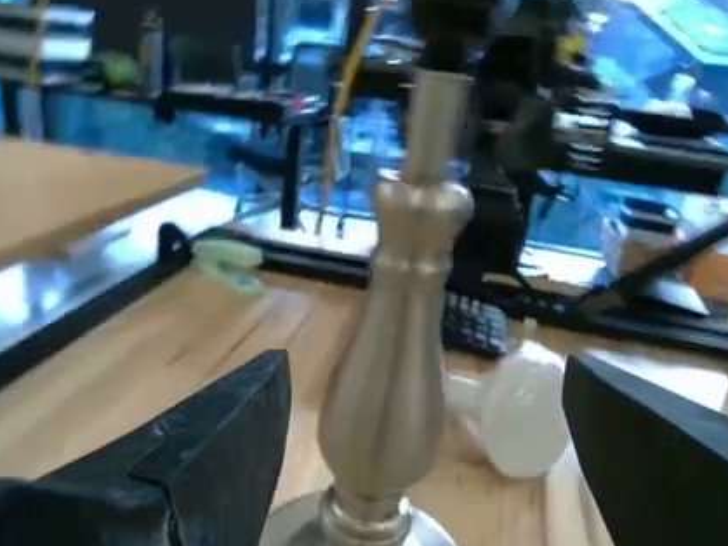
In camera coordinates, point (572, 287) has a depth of 81 cm.
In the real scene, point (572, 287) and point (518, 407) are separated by 40 cm, point to point.
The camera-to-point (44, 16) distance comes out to 209 cm.
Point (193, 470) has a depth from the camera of 7 cm.
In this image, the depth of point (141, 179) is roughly 91 cm.
